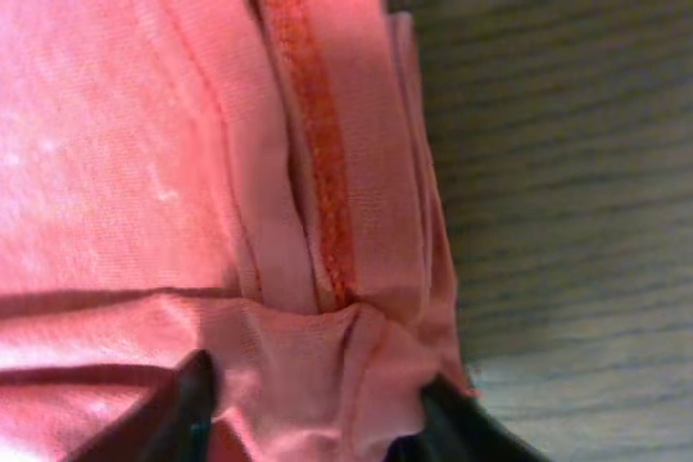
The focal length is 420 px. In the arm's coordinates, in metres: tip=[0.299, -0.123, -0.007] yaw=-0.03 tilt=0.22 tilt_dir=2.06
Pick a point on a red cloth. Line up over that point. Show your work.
Red cloth: at (167, 200)
Spot straight below the gripper: (298, 382)
Error right in the picture ≈ -0.028 m
Error up in the picture ≈ 0.041 m
Picture right, in the arm's axes = (cos(yaw), sin(yaw)) = (cos(-0.03), sin(-0.03)) = (1.000, -0.030)
Picture up, in the arm's axes = (-sin(yaw), cos(yaw)) = (0.030, 1.000)
Move = error right × picture right + error up × picture up = -0.028 × (1.000, -0.030) + 0.041 × (0.030, 1.000) = (-0.027, 0.042) m
Target = tip + move = (0.299, -0.123) + (-0.027, 0.042) = (0.272, -0.081) m
Distance to move = √((-0.027)² + 0.042²) = 0.050 m
Already lined up (within 0.02 m)? 0.050 ≥ 0.02, so no
